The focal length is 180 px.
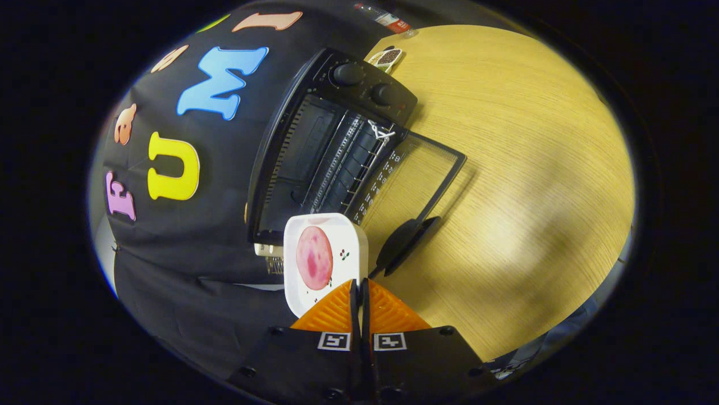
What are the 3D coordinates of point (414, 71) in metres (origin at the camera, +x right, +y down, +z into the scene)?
(0.113, -0.321, 0.279)

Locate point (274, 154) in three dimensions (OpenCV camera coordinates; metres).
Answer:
(-0.107, -0.069, 0.208)

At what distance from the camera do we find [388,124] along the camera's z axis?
24.6cm

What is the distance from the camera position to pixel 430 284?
7.68 inches

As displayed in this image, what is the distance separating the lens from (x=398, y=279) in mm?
234

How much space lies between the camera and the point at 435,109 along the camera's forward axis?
9.22 inches

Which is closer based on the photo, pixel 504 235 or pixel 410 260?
pixel 504 235

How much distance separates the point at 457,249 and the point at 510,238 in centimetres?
6.4

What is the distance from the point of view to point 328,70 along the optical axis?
0.16 m

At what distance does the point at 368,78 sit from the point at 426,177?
0.17 metres

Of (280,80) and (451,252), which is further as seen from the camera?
(280,80)

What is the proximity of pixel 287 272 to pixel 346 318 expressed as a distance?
0.17m

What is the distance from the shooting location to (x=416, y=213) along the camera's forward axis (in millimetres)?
238

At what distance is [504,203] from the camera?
14.7cm

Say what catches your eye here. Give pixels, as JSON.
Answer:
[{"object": "wooden table", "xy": [526, 169]}, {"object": "plastic bottle", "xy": [388, 20]}, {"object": "black toaster oven", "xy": [314, 151]}, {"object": "white square plate", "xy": [348, 238]}]

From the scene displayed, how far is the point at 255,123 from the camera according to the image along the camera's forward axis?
1.653 ft

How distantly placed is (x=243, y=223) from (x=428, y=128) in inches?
30.39

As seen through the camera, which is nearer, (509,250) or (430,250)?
(509,250)
